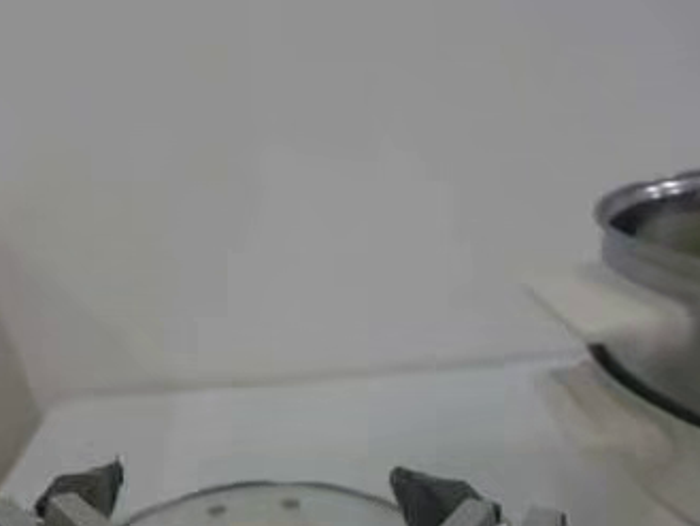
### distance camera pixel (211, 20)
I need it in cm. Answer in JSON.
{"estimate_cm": 62.6}

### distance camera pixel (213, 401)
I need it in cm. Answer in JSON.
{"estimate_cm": 68.0}

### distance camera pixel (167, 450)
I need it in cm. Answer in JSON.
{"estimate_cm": 59.8}

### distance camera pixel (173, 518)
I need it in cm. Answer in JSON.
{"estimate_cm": 49.5}

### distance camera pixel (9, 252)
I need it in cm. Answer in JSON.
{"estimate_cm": 66.4}

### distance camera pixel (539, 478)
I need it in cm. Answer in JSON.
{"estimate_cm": 54.1}

